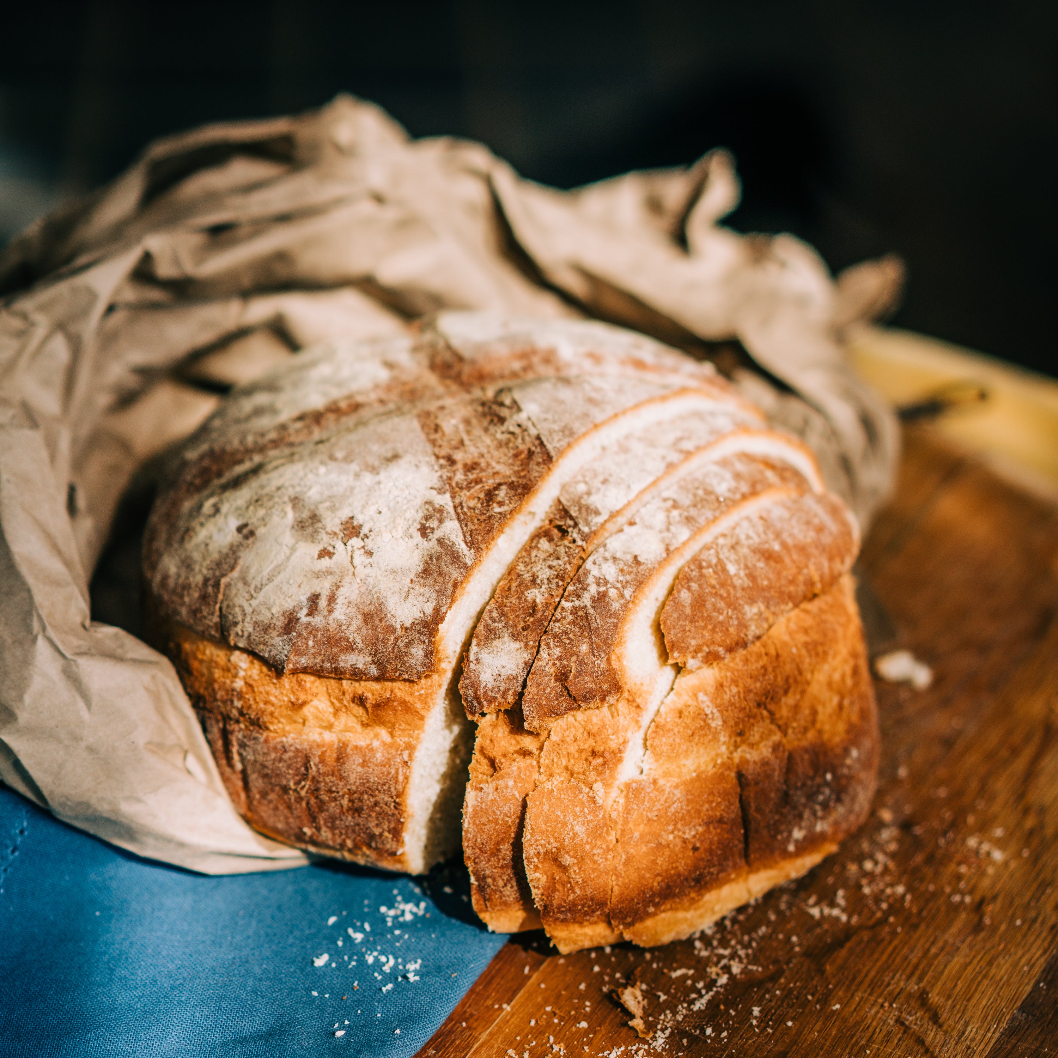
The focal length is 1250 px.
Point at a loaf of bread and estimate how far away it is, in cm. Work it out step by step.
Position in the image: (525, 624)
Endpoints: (165, 481), (874, 762)
Size in the image = √((874 - 165)² + (762 - 481)²) = 763 px
True size ≈ 22.0 cm
Depth = focal length · true size / size in the image = 1250 · 22.0 / 763 = 36.0 cm
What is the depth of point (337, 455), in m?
0.376
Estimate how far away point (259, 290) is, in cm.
46.2
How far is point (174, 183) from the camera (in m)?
0.477
